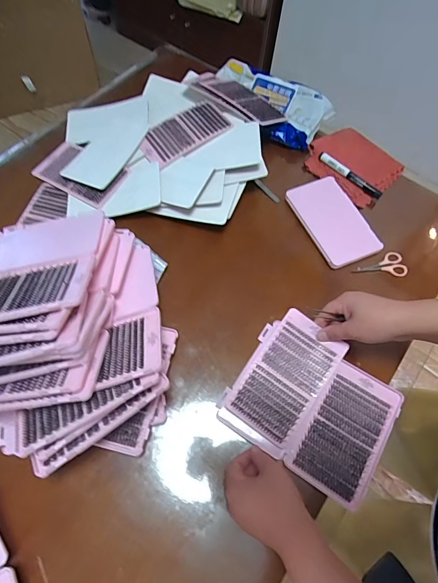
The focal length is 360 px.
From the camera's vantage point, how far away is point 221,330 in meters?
0.59

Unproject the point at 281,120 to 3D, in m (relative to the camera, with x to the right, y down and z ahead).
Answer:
(0.127, -0.349, 0.740)

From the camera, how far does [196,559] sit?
44.9 centimetres

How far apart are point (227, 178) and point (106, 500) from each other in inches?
21.38

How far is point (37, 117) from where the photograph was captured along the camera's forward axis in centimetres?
192.2

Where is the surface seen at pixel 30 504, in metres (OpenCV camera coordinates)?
(-0.240, 0.271, 0.462)

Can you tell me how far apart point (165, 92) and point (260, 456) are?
0.74 m

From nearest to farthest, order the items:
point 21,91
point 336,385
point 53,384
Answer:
1. point 53,384
2. point 336,385
3. point 21,91

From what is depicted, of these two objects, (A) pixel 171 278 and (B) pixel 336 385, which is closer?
(B) pixel 336 385

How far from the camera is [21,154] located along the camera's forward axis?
0.73 metres

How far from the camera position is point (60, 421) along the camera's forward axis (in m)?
0.43

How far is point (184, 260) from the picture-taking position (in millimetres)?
645

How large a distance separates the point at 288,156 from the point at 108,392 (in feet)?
1.99

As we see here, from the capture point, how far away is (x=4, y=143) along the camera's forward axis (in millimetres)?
1834

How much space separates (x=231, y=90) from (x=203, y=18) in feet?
4.70

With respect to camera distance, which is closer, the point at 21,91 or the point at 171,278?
the point at 171,278

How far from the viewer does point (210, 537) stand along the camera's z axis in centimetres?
45.5

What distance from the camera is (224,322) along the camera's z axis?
601 mm

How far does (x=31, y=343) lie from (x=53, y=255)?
207 mm

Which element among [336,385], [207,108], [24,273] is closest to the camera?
[24,273]

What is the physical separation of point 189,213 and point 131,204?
0.10 meters

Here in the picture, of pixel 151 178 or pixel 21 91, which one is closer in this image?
pixel 151 178

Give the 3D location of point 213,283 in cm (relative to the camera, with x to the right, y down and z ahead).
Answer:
(-1.0, -1.3, 63.8)
